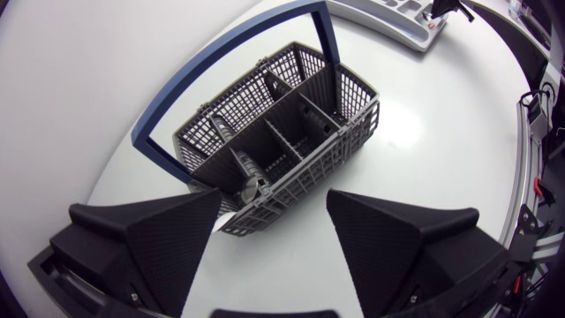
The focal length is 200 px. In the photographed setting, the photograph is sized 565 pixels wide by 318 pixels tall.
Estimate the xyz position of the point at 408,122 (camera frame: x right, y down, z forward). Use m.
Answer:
(0.222, -0.036, 0.276)

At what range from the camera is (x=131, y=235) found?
3.9cm

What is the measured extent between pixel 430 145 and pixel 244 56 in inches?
17.46

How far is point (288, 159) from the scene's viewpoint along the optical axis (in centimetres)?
29.8

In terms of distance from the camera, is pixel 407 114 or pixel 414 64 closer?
pixel 407 114

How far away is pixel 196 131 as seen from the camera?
25.5 centimetres

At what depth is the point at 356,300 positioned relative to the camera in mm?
192

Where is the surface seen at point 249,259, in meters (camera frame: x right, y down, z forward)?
(-0.037, 0.170, 0.260)

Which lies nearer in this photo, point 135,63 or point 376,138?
point 376,138

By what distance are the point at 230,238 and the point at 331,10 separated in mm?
569

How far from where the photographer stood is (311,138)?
0.941 feet

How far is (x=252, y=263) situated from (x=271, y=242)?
44 mm

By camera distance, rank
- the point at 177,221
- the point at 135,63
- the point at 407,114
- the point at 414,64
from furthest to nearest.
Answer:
the point at 135,63 > the point at 414,64 > the point at 407,114 > the point at 177,221

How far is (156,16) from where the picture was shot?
0.401m

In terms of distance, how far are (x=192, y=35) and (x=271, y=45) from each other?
27.8cm

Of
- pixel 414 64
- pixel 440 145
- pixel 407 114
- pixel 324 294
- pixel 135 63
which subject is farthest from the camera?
pixel 135 63

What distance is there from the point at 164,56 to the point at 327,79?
1.659 ft

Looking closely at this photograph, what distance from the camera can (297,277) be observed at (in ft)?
0.758

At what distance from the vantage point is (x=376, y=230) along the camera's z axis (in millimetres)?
61

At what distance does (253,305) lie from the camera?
225 mm

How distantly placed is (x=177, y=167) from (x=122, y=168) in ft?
1.369

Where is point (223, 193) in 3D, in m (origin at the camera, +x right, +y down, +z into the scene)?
(-0.071, 0.069, 0.269)

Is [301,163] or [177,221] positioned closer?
[177,221]
